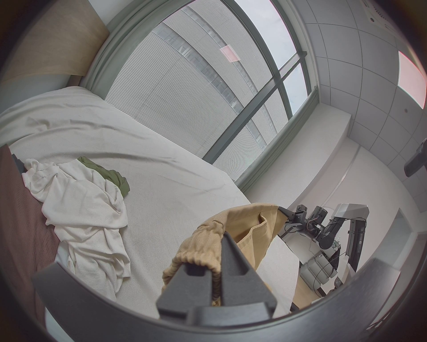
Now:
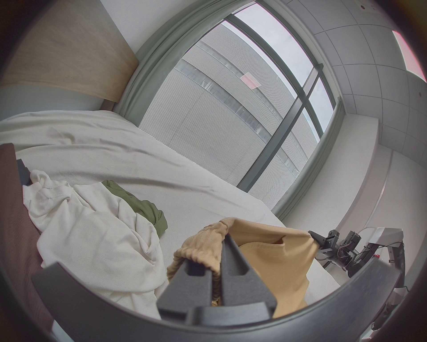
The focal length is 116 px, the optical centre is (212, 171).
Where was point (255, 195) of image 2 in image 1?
[219, 167]
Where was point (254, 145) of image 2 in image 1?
[223, 117]
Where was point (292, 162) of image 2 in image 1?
[259, 137]
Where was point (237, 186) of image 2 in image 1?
[203, 157]
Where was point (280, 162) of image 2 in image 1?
[249, 134]
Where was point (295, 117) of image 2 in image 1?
[267, 94]
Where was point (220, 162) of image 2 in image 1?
[188, 132]
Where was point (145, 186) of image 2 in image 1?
[112, 158]
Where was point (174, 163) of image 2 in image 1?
[140, 134]
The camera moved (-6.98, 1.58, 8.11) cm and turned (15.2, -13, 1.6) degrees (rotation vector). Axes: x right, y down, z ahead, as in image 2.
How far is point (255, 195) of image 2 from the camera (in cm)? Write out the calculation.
In image 1: (219, 167)
Lens distortion: small
With the camera's turn undone = (219, 167) rotated by (-15.2, 13, -1.6) degrees = (247, 198)
Parallax in x = 247 - 255 = -8 px, too small to triangulate
Depth: about 149.7 cm
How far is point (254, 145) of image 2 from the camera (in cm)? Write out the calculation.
In image 1: (223, 117)
Lens distortion: small
With the camera's turn undone = (223, 117) rotated by (-15.2, 13, -1.6) degrees = (248, 149)
Parallax in x = 248 - 254 = -6 px, too small to triangulate
Depth: about 134.8 cm
